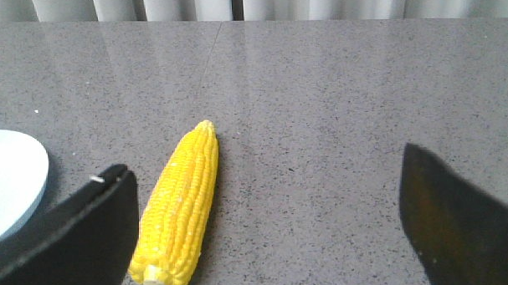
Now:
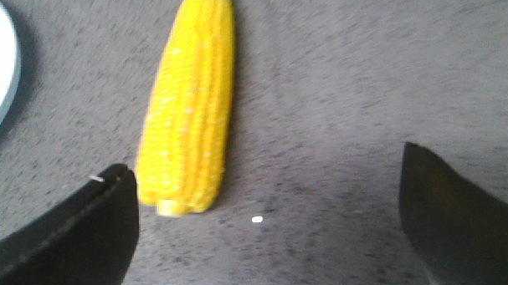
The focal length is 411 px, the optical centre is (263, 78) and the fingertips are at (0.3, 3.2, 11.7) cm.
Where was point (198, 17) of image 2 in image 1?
[194, 144]
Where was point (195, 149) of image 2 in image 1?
[181, 226]
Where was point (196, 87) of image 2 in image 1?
[187, 185]
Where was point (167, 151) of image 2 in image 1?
[160, 225]
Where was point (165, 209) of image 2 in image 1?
[151, 274]
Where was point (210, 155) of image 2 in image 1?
[191, 235]
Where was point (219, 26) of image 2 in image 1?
[208, 151]
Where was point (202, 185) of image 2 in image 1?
[183, 255]
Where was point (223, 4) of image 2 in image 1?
[213, 139]
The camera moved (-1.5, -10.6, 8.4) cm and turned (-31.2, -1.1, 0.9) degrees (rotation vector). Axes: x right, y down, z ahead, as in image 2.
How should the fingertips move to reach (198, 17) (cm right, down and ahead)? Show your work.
Same point in image 1: (194, 144)
Lens distortion: small
Corrected for the turn = (194, 144) rotated by (31.2, 1.1, -0.9) degrees = (197, -87)
Shift in y = -87 - 17 = -104 px
Pixels from centre = -87 - 78 = -165 px
Depth = (focal length · move down - pixels from centre · move ahead) / shift = (411 · (-10.6) - (-165) · 8.4) / (-104) = (-4356.6 - (-1386)) / (-104) = -2970.6 / (-104) = 28.6 cm
Right of the camera = (x - centre x) · depth / focal length = (198 - 263) · 28.6 / 411 = -4.5 cm
Down from the camera = (y - centre y) · depth / focal length = (17 - 78) · 28.6 / 411 = -4.2 cm
Offset = (right, down, depth) - fingertips = (-4.5, -4.2, 28.6) - (0.3, 3.2, 11.7) = (-4.8, -7.4, 16.9) cm
If I closed now, would that point be between the fingertips? no
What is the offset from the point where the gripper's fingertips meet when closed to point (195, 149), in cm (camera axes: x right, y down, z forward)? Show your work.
Same point in image 1: (181, 226)
Lens distortion: small
Corrected for the turn = (181, 226) rotated by (31.2, 1.1, -0.9) degrees = (193, -4)
Shift in y = -4 - 149 = -153 px
Pixels from centre = -4 - 78 = -82 px
Depth = (focal length · move down - pixels from centre · move ahead) / shift = (411 · (-10.6) - (-82) · 8.4) / (-153) = (-4356.6 - (-688.8)) / (-153) = -3667.8 / (-153) = 24.0 cm
Right of the camera = (x - centre x) · depth / focal length = (195 - 263) · 24.0 / 411 = -4.0 cm
Down from the camera = (y - centre y) · depth / focal length = (149 - 78) · 24.0 / 411 = 4.1 cm
Offset = (right, down, depth) - fingertips = (-4.0, 4.1, 24.0) - (0.3, 3.2, 11.7) = (-4.3, 0.9, 12.3) cm
If I closed now, would that point be between the fingertips? no
